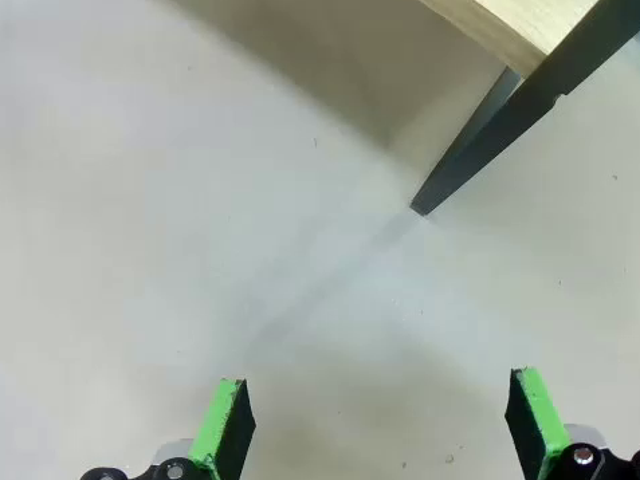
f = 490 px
How far back from the lens is the spot at pixel (x=273, y=52)? -> 27.9 centimeters.
When you look at this photo, can you tell me which of the two, the spot at pixel (x=342, y=8) or the spot at pixel (x=200, y=385), is positioned farther away from the camera that took it? -> The spot at pixel (x=342, y=8).
What's the z-distance of the spot at pixel (x=332, y=63) from the camera? -> 28.0 centimeters.
Measured from the camera, is the spot at pixel (x=507, y=14) farther than the spot at pixel (x=20, y=154)? Reply YES or NO. -> NO.
What is the depth value of the spot at pixel (x=287, y=87)? -> 27.6 centimeters.
How long would a straight line from the spot at pixel (x=507, y=14) to the spot at pixel (x=20, y=154) be? -> 28.2 centimeters.
